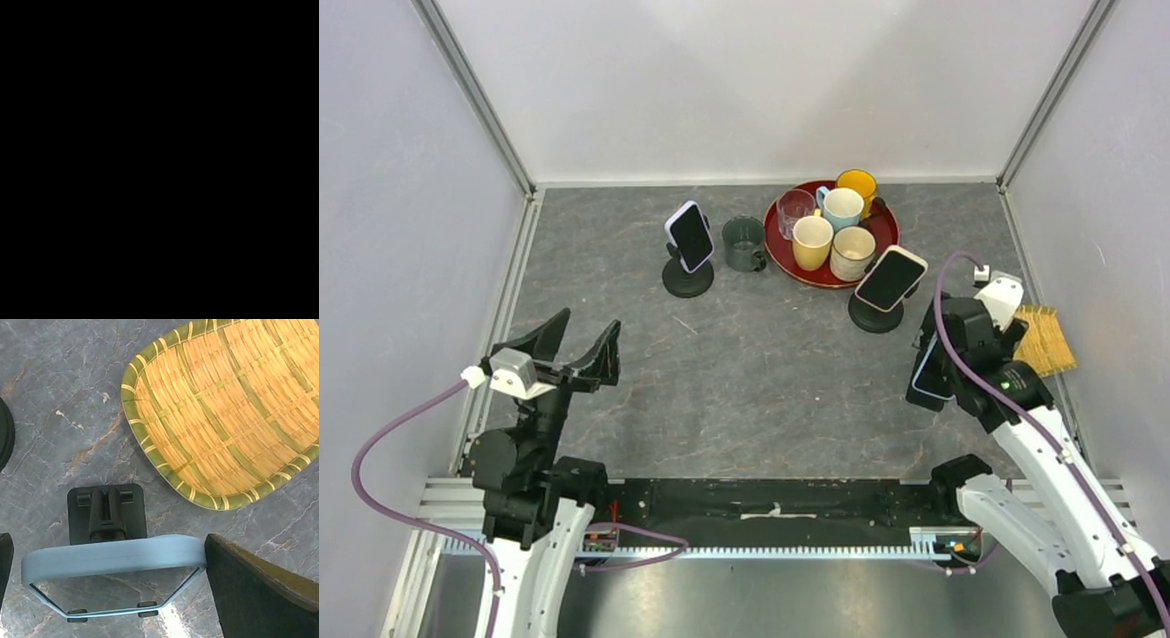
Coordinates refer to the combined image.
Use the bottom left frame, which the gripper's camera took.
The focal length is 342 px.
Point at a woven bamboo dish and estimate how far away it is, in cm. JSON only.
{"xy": [244, 398], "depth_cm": 32.5}
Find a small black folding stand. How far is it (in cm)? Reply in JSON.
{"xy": [106, 512], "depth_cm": 25.6}
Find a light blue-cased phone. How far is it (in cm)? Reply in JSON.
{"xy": [113, 561], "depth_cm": 13.0}
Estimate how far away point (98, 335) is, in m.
0.34
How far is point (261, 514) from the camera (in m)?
0.32
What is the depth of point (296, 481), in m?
0.32
